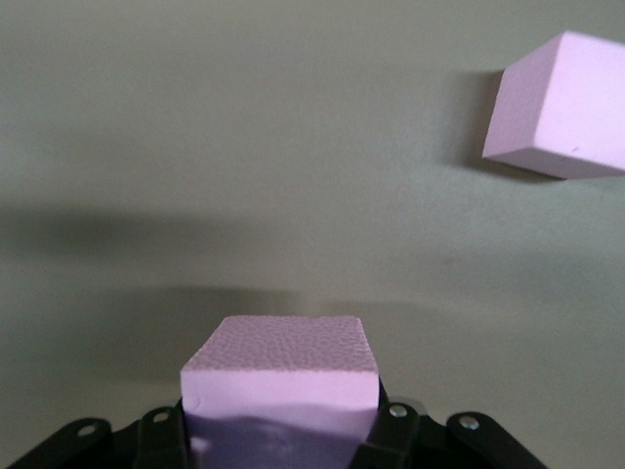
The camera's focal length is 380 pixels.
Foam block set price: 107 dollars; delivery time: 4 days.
distance from camera to the pink block at (281,376)?
117 mm
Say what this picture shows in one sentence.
Your black gripper is at the bottom edge with a pale purple block between its fingers, and a similar block sits on a plain grey surface at the upper right.
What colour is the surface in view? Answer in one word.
Grey
Depth reading at the spot at pixel (192,25)?
248 mm
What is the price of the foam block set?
107 dollars
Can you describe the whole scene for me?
You are looking at a plain grey surface with soft, dark shadows across its left side. A pinkish-purple block with a textured top is at the bottom centre, between the black fingers of your gripper. Another block of a similar colour is at the upper right, partly cut off by the edge of the picture.
